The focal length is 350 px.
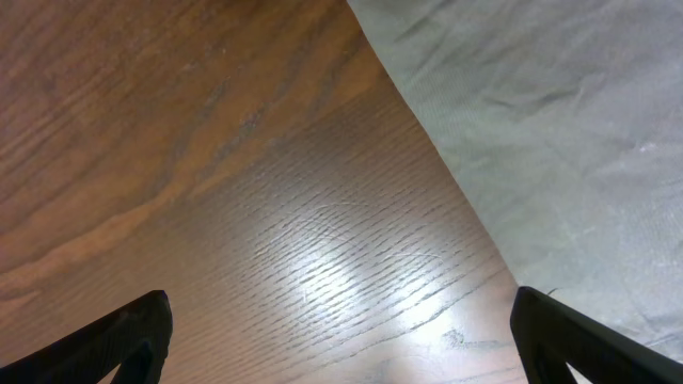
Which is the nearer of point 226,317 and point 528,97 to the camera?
point 528,97

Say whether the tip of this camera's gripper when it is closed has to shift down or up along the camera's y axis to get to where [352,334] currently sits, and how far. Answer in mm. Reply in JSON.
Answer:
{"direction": "down", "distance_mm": 71}

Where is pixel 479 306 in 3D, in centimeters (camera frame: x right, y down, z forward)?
(10.0, 8.2, 24.3)

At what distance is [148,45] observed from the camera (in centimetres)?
19.4

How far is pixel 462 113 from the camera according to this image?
20.0 centimetres

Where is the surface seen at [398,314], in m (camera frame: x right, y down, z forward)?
(0.043, 0.088, 0.247)

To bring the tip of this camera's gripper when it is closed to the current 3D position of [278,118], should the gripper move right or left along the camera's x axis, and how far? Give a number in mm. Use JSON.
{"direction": "left", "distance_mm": 36}

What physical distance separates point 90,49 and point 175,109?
0.056 metres

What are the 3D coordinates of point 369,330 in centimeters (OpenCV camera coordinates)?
(2.3, 10.2, 25.2)

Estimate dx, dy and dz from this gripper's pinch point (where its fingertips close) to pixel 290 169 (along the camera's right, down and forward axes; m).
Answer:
(-0.029, -0.048, 0.120)

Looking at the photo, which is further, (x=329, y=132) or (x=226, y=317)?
(x=226, y=317)

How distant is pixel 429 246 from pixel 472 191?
1.79 inches

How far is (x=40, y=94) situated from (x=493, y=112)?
0.878ft

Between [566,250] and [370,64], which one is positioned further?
[566,250]

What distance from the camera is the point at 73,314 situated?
0.839 ft

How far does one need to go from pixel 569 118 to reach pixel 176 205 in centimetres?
24.6

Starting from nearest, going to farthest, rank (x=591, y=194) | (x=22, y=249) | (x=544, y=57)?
(x=544, y=57) → (x=591, y=194) → (x=22, y=249)

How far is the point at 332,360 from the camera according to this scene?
10.31 inches

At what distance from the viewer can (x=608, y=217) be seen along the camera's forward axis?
218mm

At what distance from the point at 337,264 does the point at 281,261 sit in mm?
38

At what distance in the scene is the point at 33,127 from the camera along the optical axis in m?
0.211

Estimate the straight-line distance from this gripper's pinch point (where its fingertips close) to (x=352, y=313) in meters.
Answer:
0.162

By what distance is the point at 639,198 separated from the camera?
0.699 feet

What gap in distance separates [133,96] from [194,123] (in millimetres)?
38

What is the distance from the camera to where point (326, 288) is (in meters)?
0.242

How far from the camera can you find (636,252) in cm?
22.5

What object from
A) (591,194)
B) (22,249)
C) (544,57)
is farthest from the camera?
(22,249)
